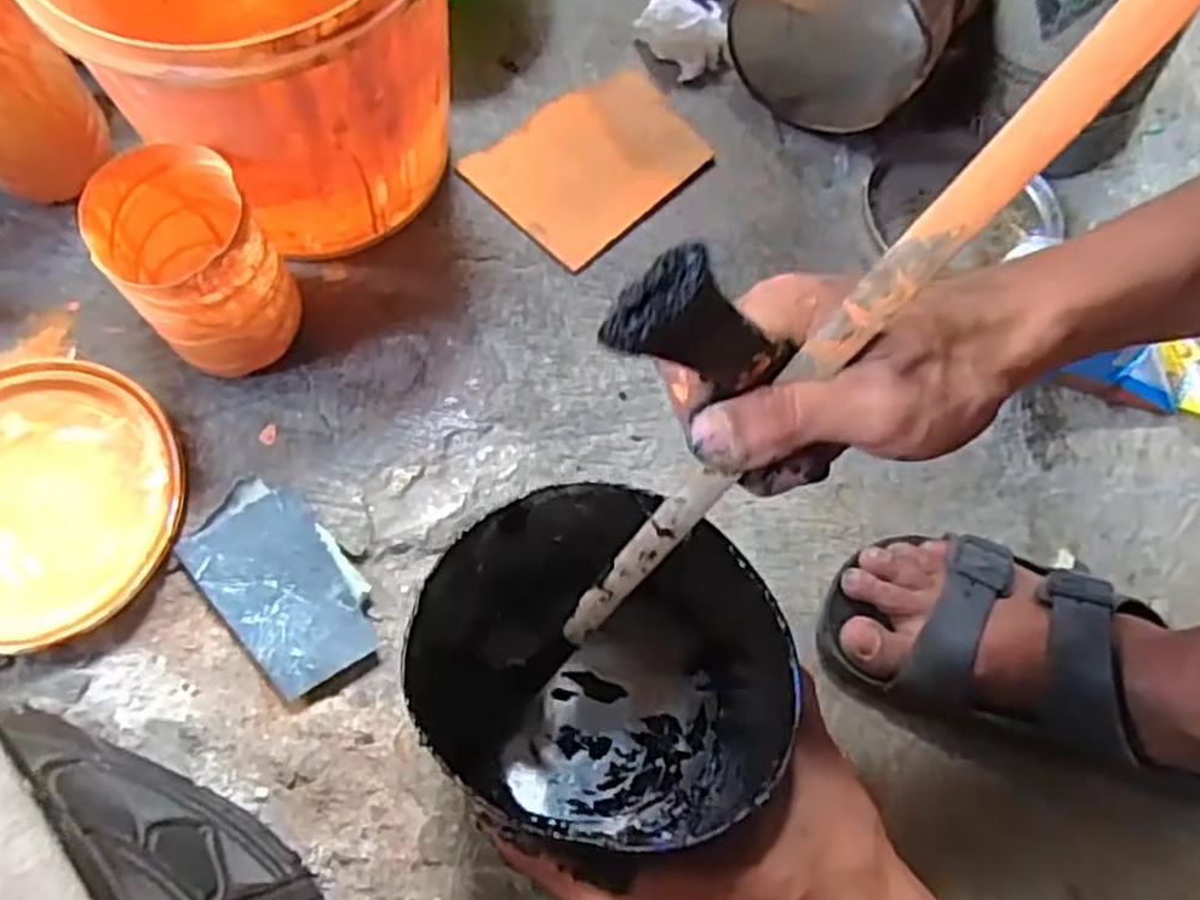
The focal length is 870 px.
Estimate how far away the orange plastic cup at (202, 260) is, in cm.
50.9
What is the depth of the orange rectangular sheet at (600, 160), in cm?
64.5
